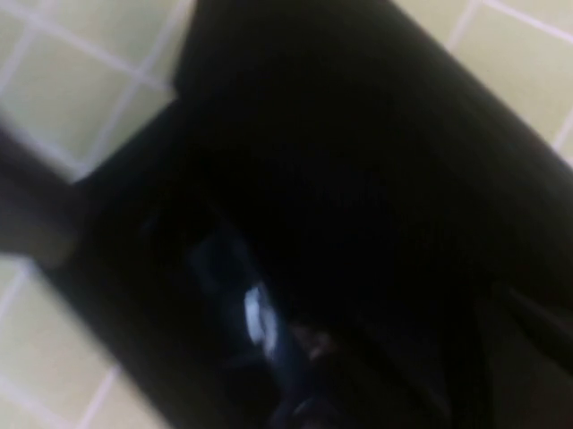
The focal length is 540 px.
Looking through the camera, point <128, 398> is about 7.5 inches away.
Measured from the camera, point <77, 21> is 8.6 inches away.
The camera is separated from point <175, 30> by 8.3 inches.
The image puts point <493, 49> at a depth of 7.7 inches.
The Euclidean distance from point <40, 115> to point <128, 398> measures 4.5 inches.
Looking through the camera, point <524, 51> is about 7.8 inches away.
